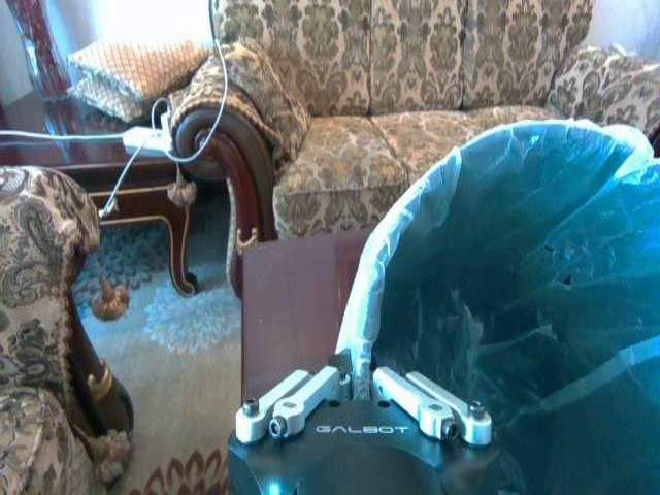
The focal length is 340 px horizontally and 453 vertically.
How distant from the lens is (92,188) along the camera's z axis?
1.21 metres

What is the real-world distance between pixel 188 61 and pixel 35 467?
51.65 inches

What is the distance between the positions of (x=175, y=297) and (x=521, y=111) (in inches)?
73.03

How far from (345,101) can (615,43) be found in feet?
6.48

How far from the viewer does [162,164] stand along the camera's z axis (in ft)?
3.97

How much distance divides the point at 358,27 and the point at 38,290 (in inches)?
58.15

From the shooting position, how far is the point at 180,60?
146.3cm

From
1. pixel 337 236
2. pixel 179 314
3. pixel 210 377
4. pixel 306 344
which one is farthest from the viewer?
pixel 179 314

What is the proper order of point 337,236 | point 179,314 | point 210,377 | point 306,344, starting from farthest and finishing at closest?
point 179,314
point 210,377
point 337,236
point 306,344

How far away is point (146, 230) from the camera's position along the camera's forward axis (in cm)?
177.9

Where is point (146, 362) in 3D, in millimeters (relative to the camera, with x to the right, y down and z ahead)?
(-702, 323, 1250)

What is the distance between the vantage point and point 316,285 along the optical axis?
0.76 metres

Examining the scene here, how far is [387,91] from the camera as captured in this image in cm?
171.5

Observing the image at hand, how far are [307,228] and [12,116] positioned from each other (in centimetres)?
134.6

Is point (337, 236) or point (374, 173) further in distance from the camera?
point (374, 173)

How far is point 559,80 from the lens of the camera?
1.85 metres

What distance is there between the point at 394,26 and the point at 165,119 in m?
1.12

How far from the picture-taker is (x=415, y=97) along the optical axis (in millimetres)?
1745

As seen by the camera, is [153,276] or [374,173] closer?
[374,173]

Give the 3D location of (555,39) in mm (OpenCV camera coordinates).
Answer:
(1197, -843, 1797)

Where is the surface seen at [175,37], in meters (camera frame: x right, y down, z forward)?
(-0.729, -0.727, 1.539)

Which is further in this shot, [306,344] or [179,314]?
[179,314]

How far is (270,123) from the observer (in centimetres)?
127.7
